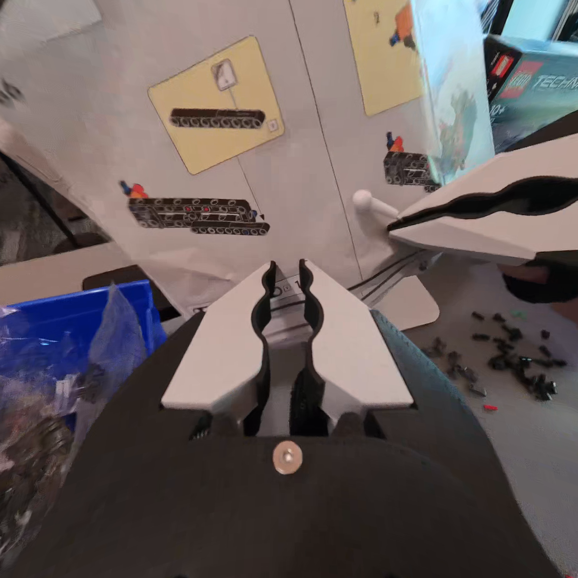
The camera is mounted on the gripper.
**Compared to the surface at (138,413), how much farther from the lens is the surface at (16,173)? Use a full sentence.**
Measured from the camera, the surface at (16,173) sits behind the surface at (138,413) by 911 mm.

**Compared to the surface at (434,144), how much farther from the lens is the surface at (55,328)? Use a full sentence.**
Measured from the camera, the surface at (55,328) sits behind the surface at (434,144) by 91 mm.

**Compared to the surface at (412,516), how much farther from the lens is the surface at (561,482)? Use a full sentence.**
Measured from the camera, the surface at (561,482) sits behind the surface at (412,516) by 225 mm.

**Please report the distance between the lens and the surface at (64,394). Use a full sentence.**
The photo places the surface at (64,394) at a depth of 202 mm.

